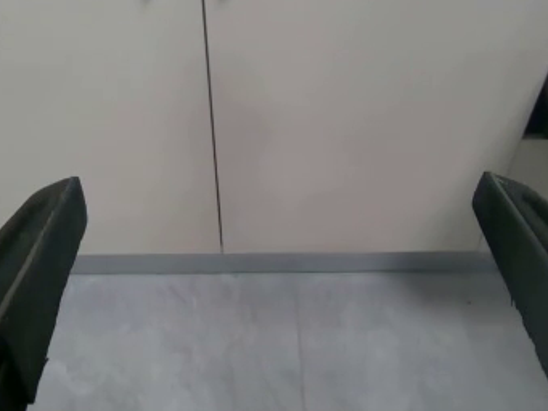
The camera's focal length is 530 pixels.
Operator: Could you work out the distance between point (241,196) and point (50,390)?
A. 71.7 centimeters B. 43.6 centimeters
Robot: B. 43.6 centimeters
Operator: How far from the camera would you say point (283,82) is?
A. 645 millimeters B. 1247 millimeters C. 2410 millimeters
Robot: A. 645 millimeters
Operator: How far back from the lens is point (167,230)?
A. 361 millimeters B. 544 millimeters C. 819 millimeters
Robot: C. 819 millimeters
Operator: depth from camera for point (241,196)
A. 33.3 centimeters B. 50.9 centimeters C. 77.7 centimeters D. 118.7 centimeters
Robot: C. 77.7 centimeters
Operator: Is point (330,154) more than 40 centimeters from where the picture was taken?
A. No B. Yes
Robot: B. Yes
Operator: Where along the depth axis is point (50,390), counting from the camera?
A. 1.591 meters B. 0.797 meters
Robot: B. 0.797 meters
